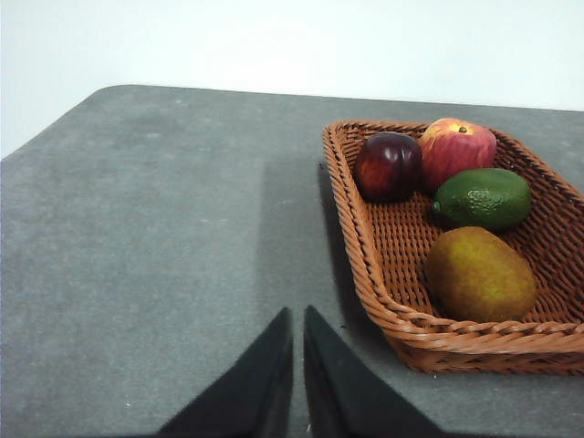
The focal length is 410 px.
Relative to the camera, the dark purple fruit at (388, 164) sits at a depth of 36.5 centimetres.
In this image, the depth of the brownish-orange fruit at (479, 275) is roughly 24.8 centimetres.
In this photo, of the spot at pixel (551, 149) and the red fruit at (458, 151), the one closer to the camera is the red fruit at (458, 151).
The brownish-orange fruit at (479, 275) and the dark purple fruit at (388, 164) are 14.6 centimetres apart.
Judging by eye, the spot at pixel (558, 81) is 71.1 centimetres from the camera.
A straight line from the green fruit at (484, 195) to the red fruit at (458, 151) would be 5.7 centimetres long.
